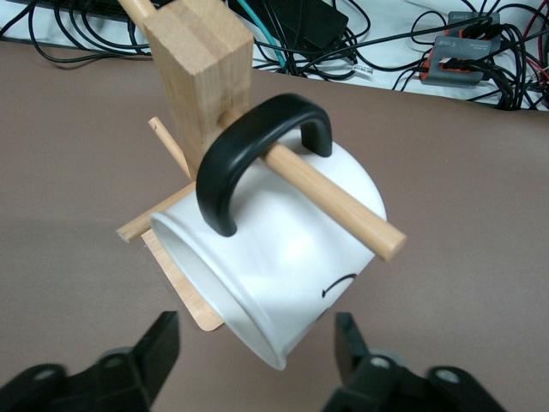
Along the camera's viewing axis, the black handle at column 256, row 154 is 4.3 inches out.
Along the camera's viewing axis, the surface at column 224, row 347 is 15.3 inches out.
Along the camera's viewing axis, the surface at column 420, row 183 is 19.0 inches out.
